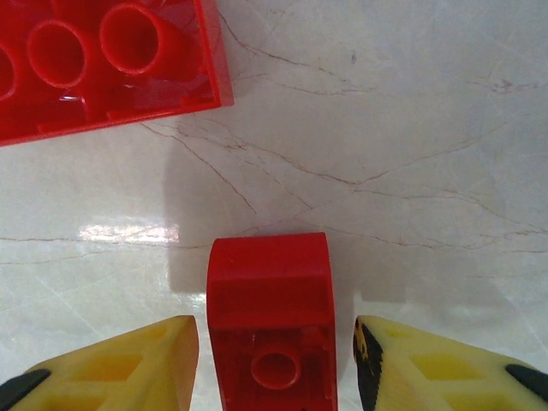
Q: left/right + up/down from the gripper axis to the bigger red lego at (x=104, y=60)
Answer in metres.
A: In the gripper frame, pointing the fingers straight at the bigger red lego at (x=104, y=60) calls for a shift of 0.037 m left and 0.069 m up.
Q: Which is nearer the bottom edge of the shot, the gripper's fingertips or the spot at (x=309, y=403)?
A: The spot at (x=309, y=403) is nearer the bottom of the shot than the gripper's fingertips.
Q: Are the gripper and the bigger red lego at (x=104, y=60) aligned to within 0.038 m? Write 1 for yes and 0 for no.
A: 0
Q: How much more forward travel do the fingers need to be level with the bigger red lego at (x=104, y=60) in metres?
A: Along the tool axis, the bigger red lego at (x=104, y=60) sits beyond the tool tip by 0.011 m.
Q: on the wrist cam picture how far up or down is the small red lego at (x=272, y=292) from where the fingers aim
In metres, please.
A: The TCP, moving up or down in the tool frame to center on the small red lego at (x=272, y=292), needs to go 0.016 m up.
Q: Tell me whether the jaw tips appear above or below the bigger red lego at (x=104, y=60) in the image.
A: The jaw tips appear below the bigger red lego at (x=104, y=60) in the image.
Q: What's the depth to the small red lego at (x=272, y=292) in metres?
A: In this image, the depth of the small red lego at (x=272, y=292) is roughly 0.085 m.
